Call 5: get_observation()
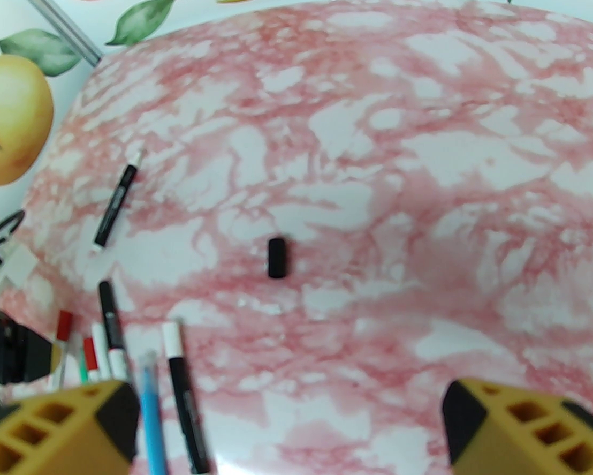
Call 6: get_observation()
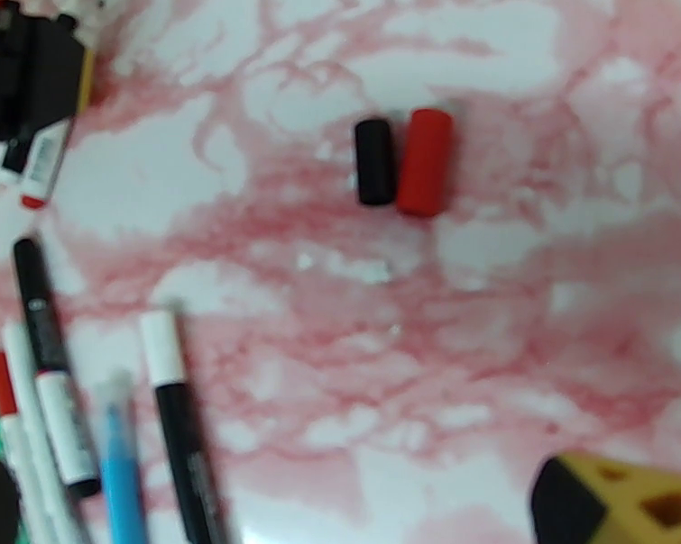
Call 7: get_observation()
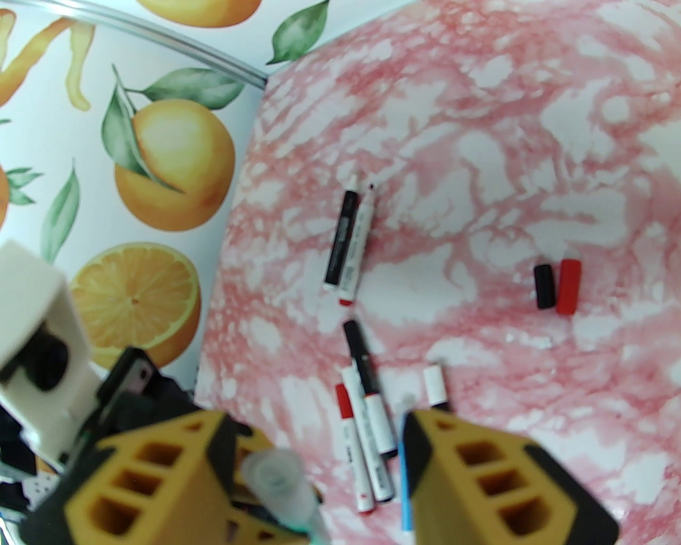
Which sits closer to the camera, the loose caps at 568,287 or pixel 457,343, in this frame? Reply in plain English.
Depth-wise, of the loose caps at 568,287 and pixel 457,343, the nearer is the loose caps at 568,287.
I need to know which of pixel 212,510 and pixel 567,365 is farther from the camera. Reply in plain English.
Of pixel 212,510 and pixel 567,365, the one farther from the camera is pixel 567,365.
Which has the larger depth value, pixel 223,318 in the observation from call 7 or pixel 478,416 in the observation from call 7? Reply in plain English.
Comparing pixel 478,416 in the observation from call 7 and pixel 223,318 in the observation from call 7, the more distant object is pixel 223,318 in the observation from call 7.
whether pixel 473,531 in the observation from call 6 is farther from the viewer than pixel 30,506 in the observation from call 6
no
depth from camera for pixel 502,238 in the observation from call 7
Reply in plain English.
Looking through the camera, pixel 502,238 in the observation from call 7 is about 0.255 meters away.
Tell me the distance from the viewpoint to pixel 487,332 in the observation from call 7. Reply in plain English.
The z-distance from the camera to pixel 487,332 in the observation from call 7 is 0.248 meters.
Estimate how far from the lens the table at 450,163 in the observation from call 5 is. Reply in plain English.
The table at 450,163 in the observation from call 5 lies at roughly 0.272 meters from the camera.
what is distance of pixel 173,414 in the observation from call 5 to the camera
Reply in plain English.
Seen from the camera, pixel 173,414 in the observation from call 5 lies at a depth of 0.270 meters.
